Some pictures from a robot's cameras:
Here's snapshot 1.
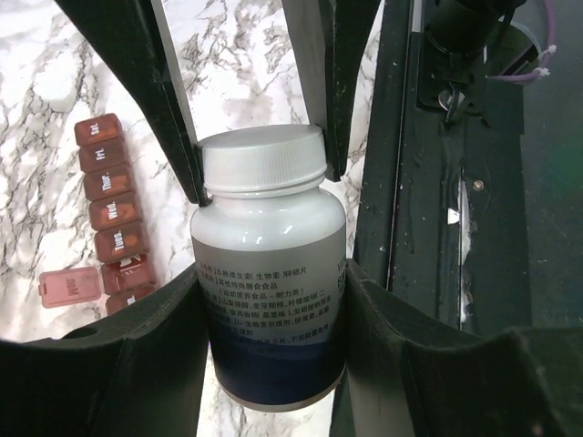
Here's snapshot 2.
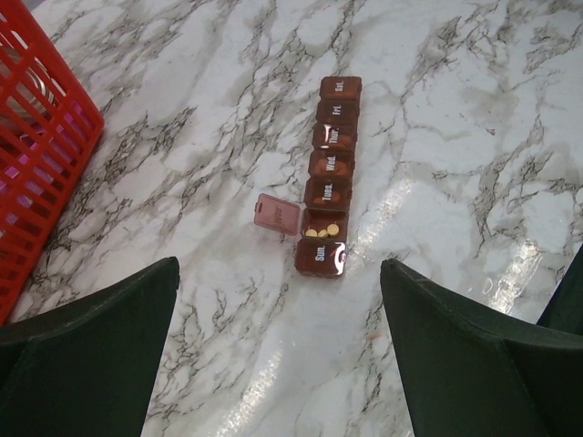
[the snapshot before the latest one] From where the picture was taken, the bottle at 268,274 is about 3.8 in away.
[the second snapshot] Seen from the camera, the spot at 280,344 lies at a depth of 11.2 in.
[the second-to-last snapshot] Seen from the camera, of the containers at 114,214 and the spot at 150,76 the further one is the containers at 114,214.
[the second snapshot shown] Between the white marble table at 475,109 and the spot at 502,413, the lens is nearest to the spot at 502,413.
